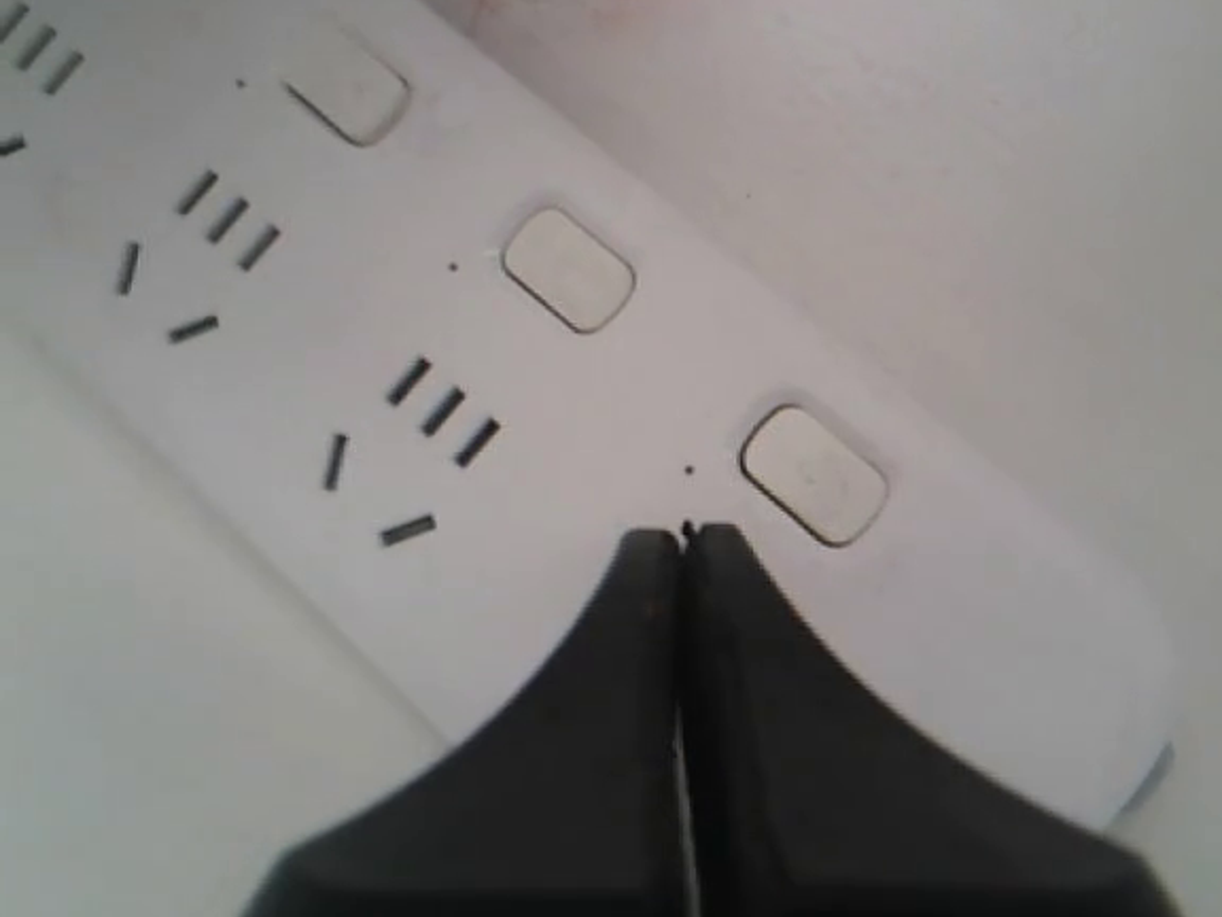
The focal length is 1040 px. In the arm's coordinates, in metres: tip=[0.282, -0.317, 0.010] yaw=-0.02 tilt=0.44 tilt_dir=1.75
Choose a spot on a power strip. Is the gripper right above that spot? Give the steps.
Power strip: pixel (575, 398)
Spot straight below the gripper: (707, 604)
Error right in the picture ≈ -0.018 m
Error up in the picture ≈ 0.030 m
Picture right, in the arm's axes = (cos(yaw), sin(yaw)) = (cos(-0.02), sin(-0.02)) = (1.000, -0.020)
Picture up, in the arm's axes = (-sin(yaw), cos(yaw)) = (0.020, 1.000)
Move = error right · picture right + error up · picture up = -0.018 · (1.000, -0.020) + 0.030 · (0.020, 1.000) = (-0.017, 0.030) m
Target = tip + move = (0.282, -0.317) + (-0.017, 0.030) = (0.265, -0.287) m
Distance to move = √((-0.017)² + 0.030²) = 0.034 m
Lined up (within 0.02 m)? 0.034 ≥ 0.02, so no
